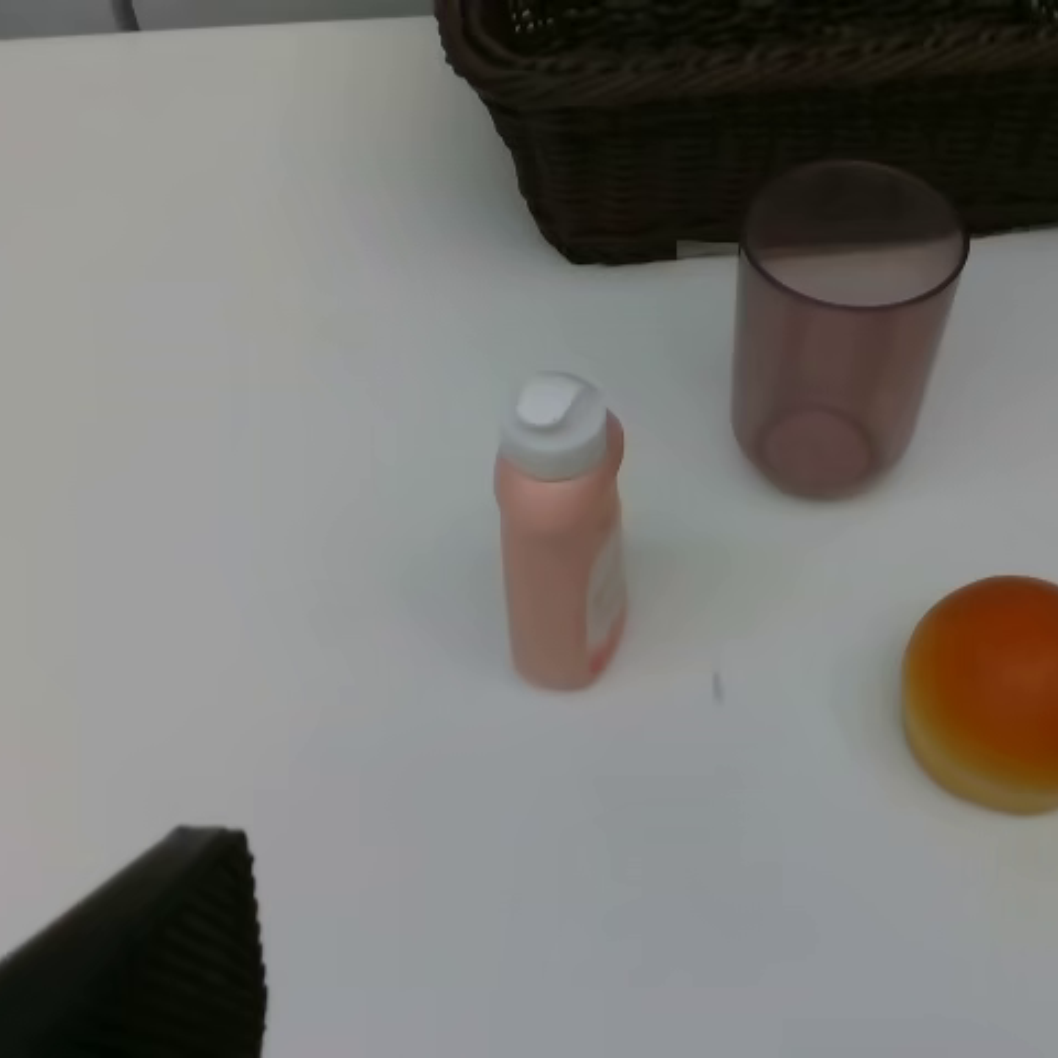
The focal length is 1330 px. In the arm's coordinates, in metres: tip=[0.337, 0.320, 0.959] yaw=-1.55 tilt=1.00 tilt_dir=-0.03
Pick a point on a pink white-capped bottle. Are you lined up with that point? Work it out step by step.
Pink white-capped bottle: pixel (558, 541)
Where the gripper would land if lowered straight down: below the image
Gap right in the image ≈ -0.013 m
Gap up in the image ≈ 0.153 m
Image right, in the arm's axes = (cos(yaw), sin(yaw)) = (cos(-1.55), sin(-1.55)) = (0.021, -1.000)
Image up, in the arm's axes = (-sin(yaw), cos(yaw)) = (1.000, 0.021)
Move = gap right × image right + gap up × image up = -0.013 × (0.021, -1.000) + 0.153 × (1.000, 0.021) = (0.153, 0.016) m
Target = tip + move = (0.337, 0.320) + (0.153, 0.016) = (0.490, 0.336) m
Distance to move = √(0.153² + 0.016²) = 0.154 m
Lined up (within 0.02 m)? 0.154 ≥ 0.02, so no
